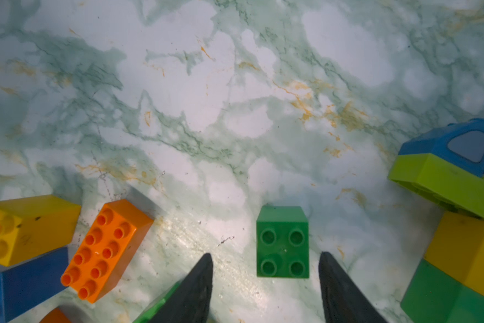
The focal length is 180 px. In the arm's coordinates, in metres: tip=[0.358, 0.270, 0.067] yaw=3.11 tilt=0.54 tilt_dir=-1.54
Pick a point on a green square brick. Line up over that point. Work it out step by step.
Green square brick: at (282, 242)
Where the gripper would land: (263, 249)
Error right in the picture ≈ 0.012 m
Error up in the picture ≈ 0.004 m
Picture right, in the arm's axes = (cos(yaw), sin(yaw)) = (cos(3.11), sin(3.11)) = (-1.000, 0.032)
Picture up, in the arm's axes = (-sin(yaw), cos(yaw)) = (-0.032, -1.000)
Move = error right × picture right + error up × picture up = 0.012 × (-1.000, 0.032) + 0.004 × (-0.032, -1.000) = (-0.012, -0.004) m
Target = tip + move = (0.358, 0.270) + (-0.012, -0.004) = (0.346, 0.266) m
Length of the move = √((-0.012)² + (-0.004)²) = 0.013 m
Lined up already (within 0.02 m)? 0.013 < 0.02, so yes
